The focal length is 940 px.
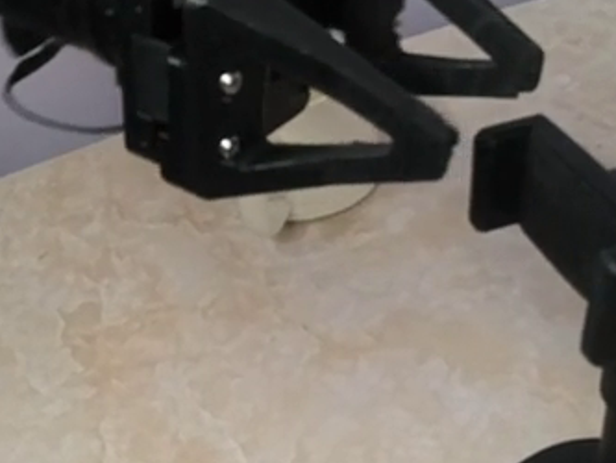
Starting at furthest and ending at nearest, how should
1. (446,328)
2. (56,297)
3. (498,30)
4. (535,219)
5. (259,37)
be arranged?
1. (56,297)
2. (446,328)
3. (498,30)
4. (535,219)
5. (259,37)

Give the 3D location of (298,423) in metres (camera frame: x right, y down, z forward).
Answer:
(-0.005, 0.100, 0.486)

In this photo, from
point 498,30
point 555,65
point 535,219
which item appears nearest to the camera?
point 535,219

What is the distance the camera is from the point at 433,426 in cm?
47.1

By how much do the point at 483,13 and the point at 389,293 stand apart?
0.27 m

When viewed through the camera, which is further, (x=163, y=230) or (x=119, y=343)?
(x=163, y=230)

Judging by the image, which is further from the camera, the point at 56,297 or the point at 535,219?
the point at 56,297

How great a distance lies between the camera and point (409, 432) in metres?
0.47

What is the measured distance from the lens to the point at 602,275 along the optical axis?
8.65 inches

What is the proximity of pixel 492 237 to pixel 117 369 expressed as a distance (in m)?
0.24

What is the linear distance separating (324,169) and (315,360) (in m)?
0.27

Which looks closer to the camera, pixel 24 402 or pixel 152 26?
pixel 152 26

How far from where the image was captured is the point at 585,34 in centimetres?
72.5

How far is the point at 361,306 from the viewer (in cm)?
54.2

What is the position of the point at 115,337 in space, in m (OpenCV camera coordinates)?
(-0.115, 0.063, 0.553)

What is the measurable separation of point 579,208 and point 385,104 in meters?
0.06

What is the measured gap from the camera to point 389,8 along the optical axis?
0.32 metres

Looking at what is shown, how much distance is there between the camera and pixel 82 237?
63.0 cm

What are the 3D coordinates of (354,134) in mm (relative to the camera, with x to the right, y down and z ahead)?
(29, -60, 584)

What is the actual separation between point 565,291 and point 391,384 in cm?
11.6

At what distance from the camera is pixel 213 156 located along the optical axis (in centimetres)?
27.2

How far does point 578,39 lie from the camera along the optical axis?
0.72m
